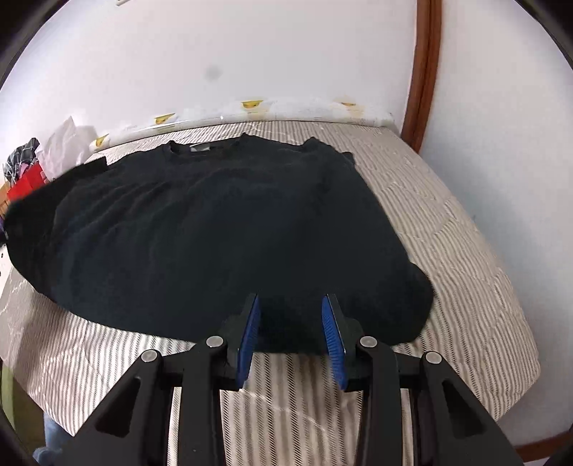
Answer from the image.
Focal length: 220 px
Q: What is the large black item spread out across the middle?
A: A piece of clothing
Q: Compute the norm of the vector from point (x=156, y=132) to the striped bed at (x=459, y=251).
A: 26.3 in
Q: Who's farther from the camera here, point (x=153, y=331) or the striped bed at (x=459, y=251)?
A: the striped bed at (x=459, y=251)
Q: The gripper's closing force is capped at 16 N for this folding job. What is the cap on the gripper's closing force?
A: 16 N
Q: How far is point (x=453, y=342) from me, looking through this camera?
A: 5.4 in
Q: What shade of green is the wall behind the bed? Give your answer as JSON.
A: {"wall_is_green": false, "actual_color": "white"}
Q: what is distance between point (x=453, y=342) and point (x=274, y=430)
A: 6.4 in
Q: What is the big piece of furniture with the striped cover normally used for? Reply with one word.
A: Sleeping
